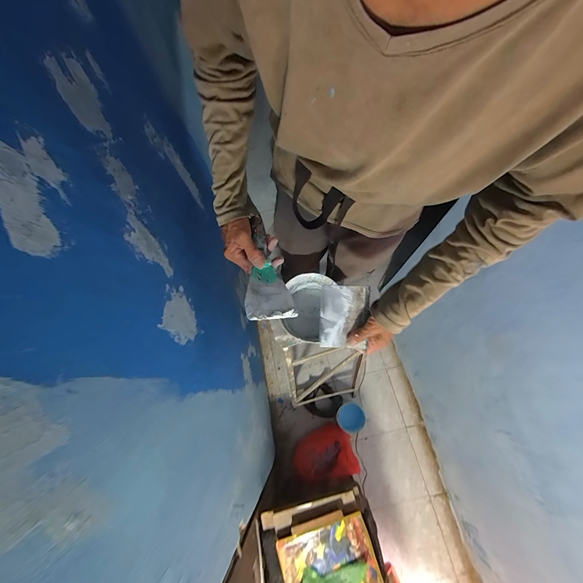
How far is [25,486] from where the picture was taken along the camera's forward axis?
24.9 cm

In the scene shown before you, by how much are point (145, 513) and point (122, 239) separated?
46.9 centimetres

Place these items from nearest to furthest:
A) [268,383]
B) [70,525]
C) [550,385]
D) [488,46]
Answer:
[488,46], [70,525], [550,385], [268,383]

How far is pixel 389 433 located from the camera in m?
1.86

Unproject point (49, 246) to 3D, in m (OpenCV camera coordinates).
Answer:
(-0.310, -0.058, 0.335)

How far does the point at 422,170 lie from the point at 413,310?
217 millimetres

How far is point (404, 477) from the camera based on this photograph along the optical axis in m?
1.74

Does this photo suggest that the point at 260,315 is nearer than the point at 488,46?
No

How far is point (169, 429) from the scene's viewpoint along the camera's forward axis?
0.53m

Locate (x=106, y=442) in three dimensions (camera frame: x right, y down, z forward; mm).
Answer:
(-255, 208, 362)

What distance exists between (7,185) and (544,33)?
0.50m

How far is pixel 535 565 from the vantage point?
1.04 metres

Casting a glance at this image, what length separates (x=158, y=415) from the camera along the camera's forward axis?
0.51 meters

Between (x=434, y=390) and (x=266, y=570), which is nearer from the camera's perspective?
(x=266, y=570)

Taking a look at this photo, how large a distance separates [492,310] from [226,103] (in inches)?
43.24

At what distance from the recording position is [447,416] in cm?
156.8

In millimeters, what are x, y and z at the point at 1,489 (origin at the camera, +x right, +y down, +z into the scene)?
(-253, 173, 229)

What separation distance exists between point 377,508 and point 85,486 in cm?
193.5

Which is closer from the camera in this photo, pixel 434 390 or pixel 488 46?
pixel 488 46

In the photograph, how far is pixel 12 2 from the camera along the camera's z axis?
1.216 feet

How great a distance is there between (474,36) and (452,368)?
1.53 metres

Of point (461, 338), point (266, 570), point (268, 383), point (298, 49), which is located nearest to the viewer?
point (298, 49)

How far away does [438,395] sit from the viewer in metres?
1.62
